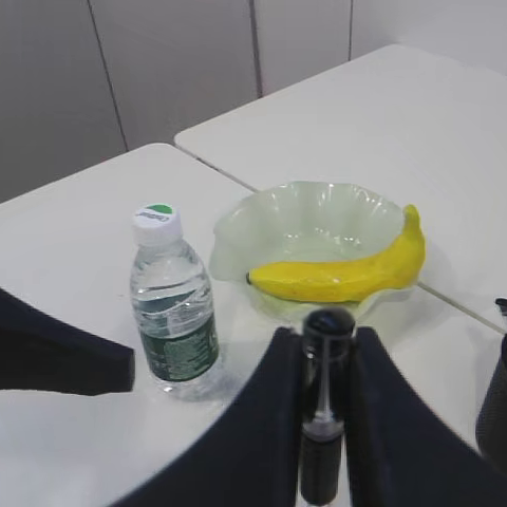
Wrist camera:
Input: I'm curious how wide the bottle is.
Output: Just about 0.058 m.
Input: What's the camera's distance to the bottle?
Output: Estimated at 0.383 m.
